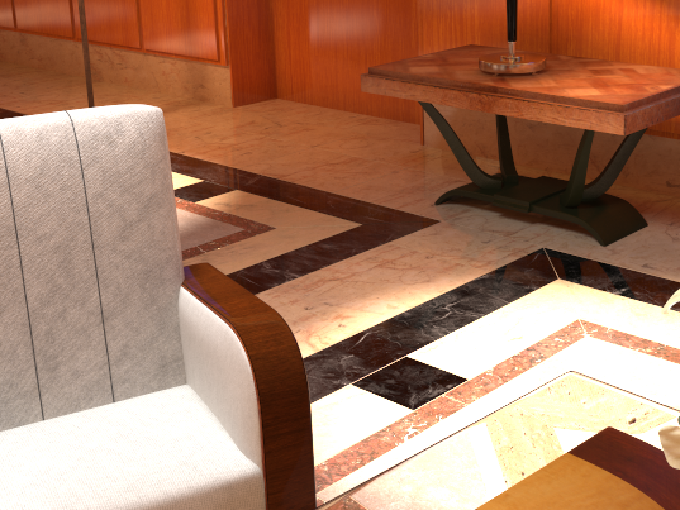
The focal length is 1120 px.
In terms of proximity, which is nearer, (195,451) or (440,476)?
(440,476)

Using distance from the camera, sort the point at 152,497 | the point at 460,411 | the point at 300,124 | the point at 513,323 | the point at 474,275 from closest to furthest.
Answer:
the point at 152,497 < the point at 460,411 < the point at 513,323 < the point at 474,275 < the point at 300,124

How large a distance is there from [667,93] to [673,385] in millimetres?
1269

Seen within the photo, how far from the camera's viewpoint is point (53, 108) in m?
6.95

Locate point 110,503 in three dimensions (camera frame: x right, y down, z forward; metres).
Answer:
(-0.41, 0.44, 2.08)

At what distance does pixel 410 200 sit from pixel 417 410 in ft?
6.18

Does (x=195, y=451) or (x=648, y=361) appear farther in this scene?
(x=648, y=361)

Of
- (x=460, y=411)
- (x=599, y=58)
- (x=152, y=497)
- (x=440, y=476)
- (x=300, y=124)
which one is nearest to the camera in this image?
(x=440, y=476)

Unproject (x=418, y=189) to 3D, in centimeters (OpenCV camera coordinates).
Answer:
(35, -30, 501)

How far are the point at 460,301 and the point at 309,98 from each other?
3.20 m

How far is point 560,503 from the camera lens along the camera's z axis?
1.76 metres

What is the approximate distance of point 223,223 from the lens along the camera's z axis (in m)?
4.68

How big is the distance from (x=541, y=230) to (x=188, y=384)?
88.4 inches

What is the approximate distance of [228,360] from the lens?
2.21 m

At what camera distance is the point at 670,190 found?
4.77m

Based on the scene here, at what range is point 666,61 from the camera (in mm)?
4546

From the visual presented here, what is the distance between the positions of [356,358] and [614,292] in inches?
38.3

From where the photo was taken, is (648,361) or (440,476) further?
(648,361)

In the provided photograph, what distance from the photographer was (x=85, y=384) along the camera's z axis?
2383 mm

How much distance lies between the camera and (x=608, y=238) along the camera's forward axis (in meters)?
4.24

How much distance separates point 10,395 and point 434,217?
2574mm

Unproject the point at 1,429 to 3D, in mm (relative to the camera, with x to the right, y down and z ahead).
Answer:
(-680, 348, 2333)

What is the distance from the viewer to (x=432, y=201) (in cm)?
483
